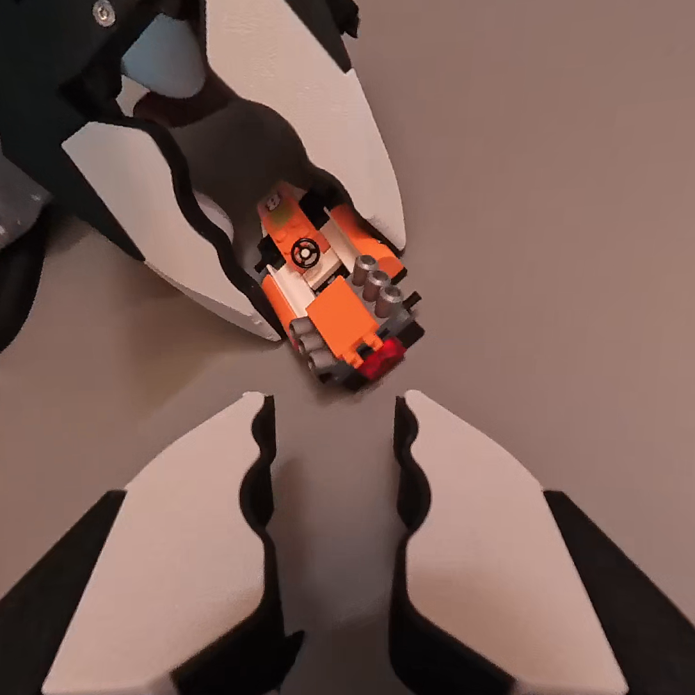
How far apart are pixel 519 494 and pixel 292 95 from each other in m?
0.133

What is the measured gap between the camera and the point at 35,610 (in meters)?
0.065

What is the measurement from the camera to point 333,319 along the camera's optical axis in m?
0.168

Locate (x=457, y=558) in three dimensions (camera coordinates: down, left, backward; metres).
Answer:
(0.033, -0.017, -0.076)

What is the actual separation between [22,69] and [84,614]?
160 millimetres

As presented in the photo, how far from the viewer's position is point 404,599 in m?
0.069

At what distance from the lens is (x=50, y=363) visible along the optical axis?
302 mm

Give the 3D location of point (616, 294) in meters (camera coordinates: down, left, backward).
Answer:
(-0.014, -0.076, -0.153)

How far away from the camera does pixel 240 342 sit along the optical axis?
8.87 inches

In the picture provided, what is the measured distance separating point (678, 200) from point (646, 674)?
136 mm

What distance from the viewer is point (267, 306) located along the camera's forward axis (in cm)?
20.2

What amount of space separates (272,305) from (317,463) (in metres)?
0.063

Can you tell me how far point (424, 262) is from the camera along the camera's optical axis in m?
0.191

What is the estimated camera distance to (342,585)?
0.159 m

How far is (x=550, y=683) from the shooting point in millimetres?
58

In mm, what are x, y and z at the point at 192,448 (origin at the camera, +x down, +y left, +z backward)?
(21, 32, -102)
